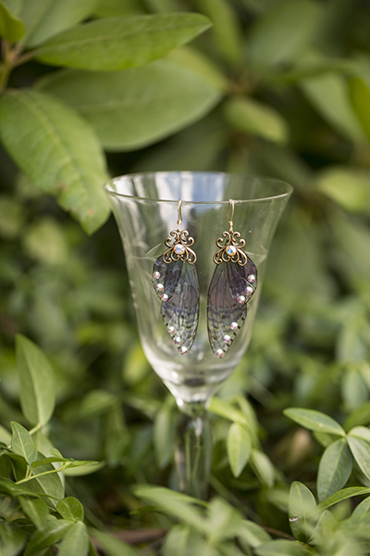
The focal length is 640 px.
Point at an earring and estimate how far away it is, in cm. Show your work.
Location: (229, 288)
Edge pixels: (222, 355), (233, 201)
Size in the image = √((233 − 222)² + (355 − 201)²) = 154 px
Real size ≈ 5.9 cm
Distance from the camera = focal length × real size ÷ size in the image = 640 × 5.9 ÷ 154 = 24.5 cm
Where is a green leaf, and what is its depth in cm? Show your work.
Location: (135, 101)
Edge pixels: (41, 84), (216, 101)
Size in the image = √((216 − 41)² + (101 − 84)²) = 176 px
Real size ≈ 9.3 cm
Distance from the camera = focal length × real size ÷ size in the image = 640 × 9.3 ÷ 176 = 33.8 cm
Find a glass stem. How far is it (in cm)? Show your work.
Location: (193, 449)
Edge pixels: (192, 403), (195, 497)
Size in the image = √((195 − 192)² + (497 − 403)²) = 94 px
Real size ≈ 4.2 cm
Distance from the camera = focal length × real size ÷ size in the image = 640 × 4.2 ÷ 94 = 28.6 cm
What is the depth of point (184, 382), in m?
0.273
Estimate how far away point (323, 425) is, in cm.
25.4
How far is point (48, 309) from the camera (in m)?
0.377
